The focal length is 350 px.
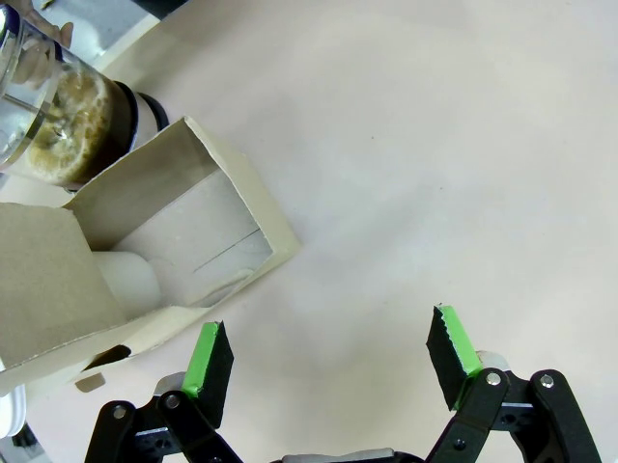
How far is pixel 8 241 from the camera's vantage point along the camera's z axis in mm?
106

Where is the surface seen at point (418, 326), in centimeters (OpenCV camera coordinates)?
(7.4, 6.1, 22.5)

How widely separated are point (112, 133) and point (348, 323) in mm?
201

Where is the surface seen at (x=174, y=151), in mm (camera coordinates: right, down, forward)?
(-79, -50, 193)

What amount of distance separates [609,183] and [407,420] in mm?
248

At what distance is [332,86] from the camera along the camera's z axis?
243mm

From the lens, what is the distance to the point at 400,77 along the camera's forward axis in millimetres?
237

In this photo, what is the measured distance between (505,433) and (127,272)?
0.301 meters

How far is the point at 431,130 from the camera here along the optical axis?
0.760ft

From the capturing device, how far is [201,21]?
26.4 cm

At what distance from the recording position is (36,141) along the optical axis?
14.6cm

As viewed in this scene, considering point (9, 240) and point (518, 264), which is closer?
point (9, 240)

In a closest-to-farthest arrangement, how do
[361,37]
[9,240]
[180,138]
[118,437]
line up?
[118,437] → [9,240] → [180,138] → [361,37]

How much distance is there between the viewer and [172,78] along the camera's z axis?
0.263 metres

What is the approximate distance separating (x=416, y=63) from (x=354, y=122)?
7.0cm

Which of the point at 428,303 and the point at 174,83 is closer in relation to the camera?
the point at 428,303

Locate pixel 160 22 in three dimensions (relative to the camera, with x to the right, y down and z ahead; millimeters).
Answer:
(-142, -205, 271)

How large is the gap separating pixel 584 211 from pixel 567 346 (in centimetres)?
10.5

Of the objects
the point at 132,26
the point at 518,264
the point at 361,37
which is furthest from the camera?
the point at 132,26

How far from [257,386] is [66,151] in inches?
8.00

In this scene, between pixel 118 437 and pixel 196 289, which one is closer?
pixel 118 437

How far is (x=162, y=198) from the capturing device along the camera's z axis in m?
0.238

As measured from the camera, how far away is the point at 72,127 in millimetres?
165
